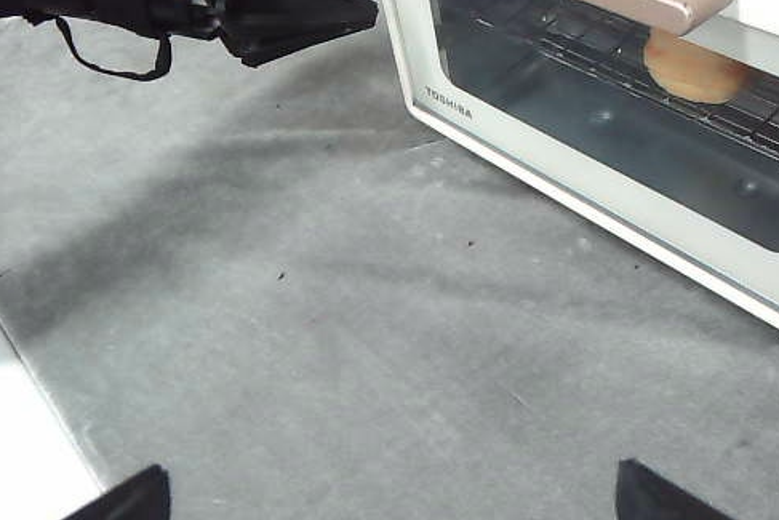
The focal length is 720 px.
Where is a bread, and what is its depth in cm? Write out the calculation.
Pixel: (690, 71)
Opposite edges: (644, 53), (737, 90)
Span in the image = √((737 − 644)² + (90 − 53)²) = 100 px
Physical span ≈ 4.9 cm
Distance = focal length × physical span ÷ span in the image = 720 × 4.9 ÷ 100 = 35.3 cm
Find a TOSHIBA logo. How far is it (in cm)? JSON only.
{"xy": [459, 108], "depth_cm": 45.8}
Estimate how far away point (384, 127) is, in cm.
52.9
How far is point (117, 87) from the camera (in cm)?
62.4
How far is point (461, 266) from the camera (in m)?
0.443
